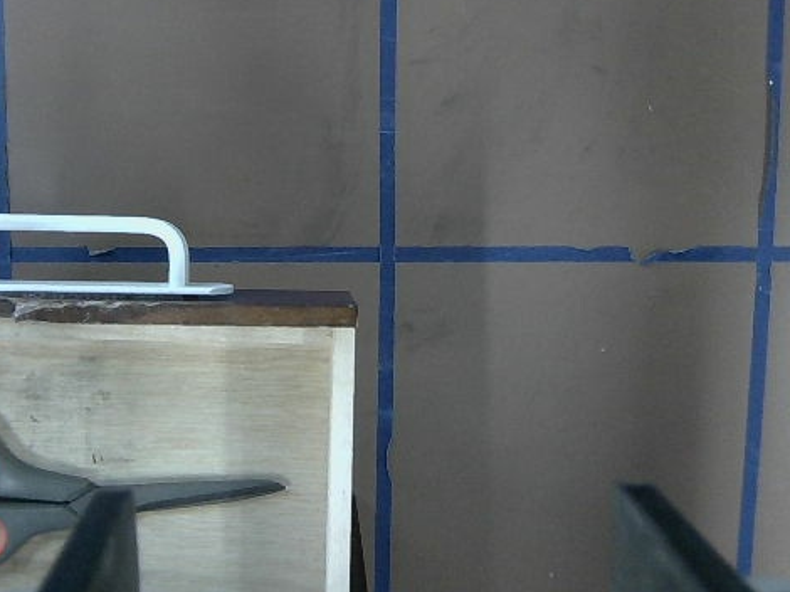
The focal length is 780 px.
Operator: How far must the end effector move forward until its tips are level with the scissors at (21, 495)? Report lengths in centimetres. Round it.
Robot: approximately 21 centimetres
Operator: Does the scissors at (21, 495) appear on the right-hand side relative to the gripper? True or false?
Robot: false
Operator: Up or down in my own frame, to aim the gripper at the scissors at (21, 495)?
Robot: down
